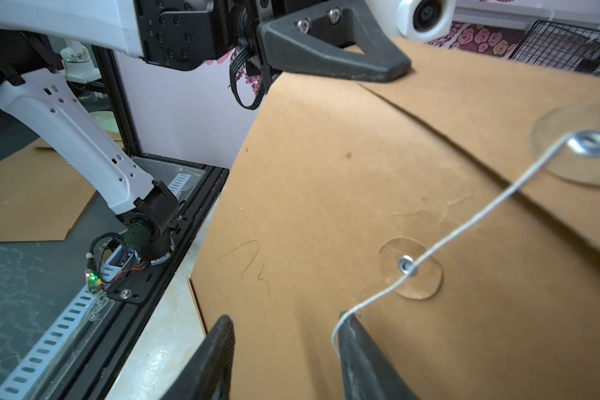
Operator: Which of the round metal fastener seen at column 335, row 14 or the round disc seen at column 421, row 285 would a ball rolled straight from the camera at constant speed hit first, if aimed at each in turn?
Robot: The round disc.
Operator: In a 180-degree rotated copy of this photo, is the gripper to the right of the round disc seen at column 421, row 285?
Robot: Yes.
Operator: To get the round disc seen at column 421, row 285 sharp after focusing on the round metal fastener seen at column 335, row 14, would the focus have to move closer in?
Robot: Yes.
